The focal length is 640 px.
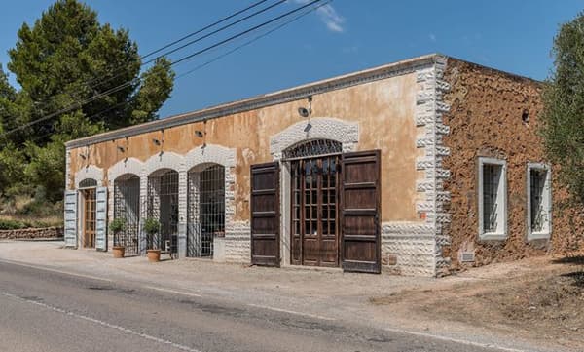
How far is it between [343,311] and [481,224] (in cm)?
570

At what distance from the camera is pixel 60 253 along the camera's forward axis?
2456 centimetres

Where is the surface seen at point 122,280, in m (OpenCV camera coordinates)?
(-3.97, 2.43, 15.06)

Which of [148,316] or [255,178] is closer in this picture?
[148,316]

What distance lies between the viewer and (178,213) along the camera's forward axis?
22.0m

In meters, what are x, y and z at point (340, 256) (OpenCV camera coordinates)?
(1.19, 1.99, 15.90)

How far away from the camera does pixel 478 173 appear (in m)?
14.7

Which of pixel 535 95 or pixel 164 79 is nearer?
pixel 535 95

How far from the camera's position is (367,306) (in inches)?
424

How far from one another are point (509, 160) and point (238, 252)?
7993 millimetres

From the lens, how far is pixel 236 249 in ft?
62.2

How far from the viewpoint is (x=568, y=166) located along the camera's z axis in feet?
33.1

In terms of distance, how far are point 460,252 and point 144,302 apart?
23.3ft

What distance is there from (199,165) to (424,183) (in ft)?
29.2

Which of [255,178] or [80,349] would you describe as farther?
[255,178]

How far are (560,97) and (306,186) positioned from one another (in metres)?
7.93

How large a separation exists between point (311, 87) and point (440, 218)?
4991mm

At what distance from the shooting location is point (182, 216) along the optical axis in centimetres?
2122

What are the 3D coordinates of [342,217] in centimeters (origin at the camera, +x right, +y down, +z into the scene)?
(120, 100, 1547)

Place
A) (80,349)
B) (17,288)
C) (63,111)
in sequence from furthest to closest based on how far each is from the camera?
(63,111) → (17,288) → (80,349)

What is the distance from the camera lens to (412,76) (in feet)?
47.0

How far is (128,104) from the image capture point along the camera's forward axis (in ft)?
121

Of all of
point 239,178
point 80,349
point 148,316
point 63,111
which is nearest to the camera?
point 80,349
